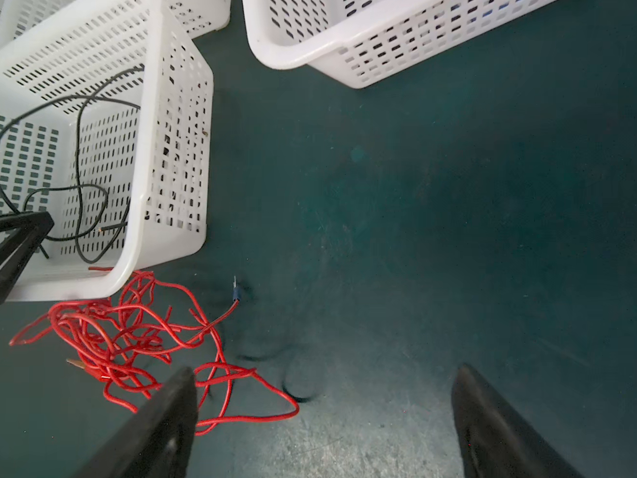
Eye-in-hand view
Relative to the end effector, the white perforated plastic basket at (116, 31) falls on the left.
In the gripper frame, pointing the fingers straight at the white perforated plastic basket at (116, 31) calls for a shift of 206 millimeters to the left and 80 millimeters up.
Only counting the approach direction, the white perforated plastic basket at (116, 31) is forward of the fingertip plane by 307 millimeters.
